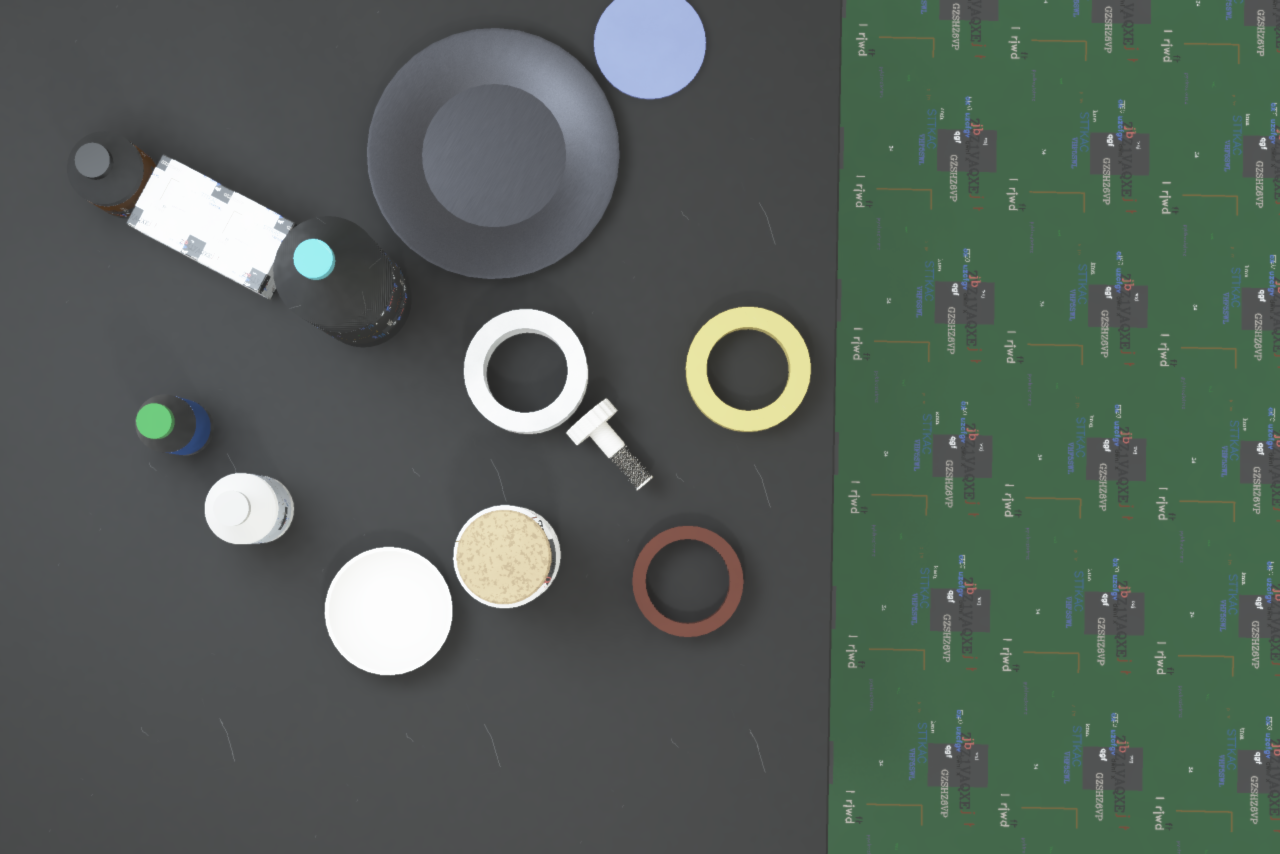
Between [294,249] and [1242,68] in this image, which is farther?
[1242,68]

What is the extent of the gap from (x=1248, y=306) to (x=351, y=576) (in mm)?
1478

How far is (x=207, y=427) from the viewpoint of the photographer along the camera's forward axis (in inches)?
78.36

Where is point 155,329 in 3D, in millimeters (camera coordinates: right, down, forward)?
(-442, -89, 2024)

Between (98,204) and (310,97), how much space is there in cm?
22.2

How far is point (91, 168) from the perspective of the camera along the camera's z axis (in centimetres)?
189.8

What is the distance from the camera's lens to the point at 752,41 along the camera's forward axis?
2.035m

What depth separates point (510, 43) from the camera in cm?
202.1

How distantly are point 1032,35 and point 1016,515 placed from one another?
64.6 cm

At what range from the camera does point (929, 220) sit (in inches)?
117.05

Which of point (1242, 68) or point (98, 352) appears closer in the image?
point (98, 352)

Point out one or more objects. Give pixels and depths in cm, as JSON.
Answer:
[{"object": "plate", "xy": [493, 153], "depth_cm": 202.7}]

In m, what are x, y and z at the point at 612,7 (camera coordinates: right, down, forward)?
(-0.025, -0.385, 2.033)

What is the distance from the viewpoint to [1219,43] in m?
2.983

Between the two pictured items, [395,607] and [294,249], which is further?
[395,607]

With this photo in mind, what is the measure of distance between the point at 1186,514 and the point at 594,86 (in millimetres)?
1286

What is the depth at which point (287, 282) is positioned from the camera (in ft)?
5.801

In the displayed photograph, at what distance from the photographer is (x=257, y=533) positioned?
75.17 inches
